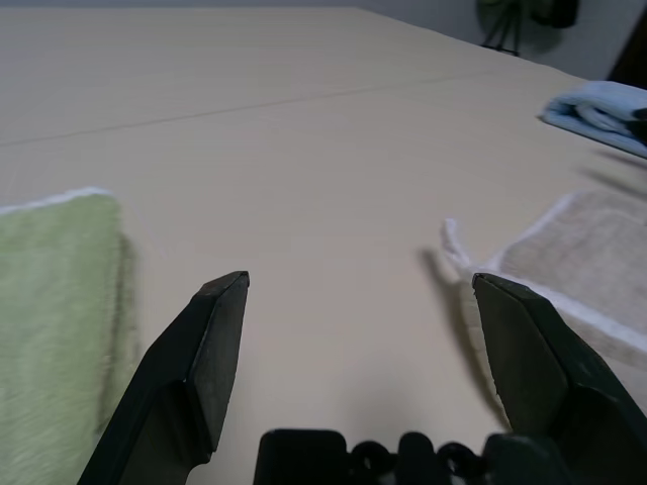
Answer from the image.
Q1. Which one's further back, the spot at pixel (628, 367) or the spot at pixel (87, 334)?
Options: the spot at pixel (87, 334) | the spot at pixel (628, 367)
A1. the spot at pixel (628, 367)

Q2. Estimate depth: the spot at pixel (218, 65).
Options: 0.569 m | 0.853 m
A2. 0.569 m

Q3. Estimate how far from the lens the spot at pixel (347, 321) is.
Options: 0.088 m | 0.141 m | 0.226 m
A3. 0.226 m

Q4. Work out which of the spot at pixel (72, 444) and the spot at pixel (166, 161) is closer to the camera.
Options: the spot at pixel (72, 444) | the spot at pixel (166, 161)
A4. the spot at pixel (72, 444)

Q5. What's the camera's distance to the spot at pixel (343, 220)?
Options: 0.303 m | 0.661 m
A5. 0.303 m

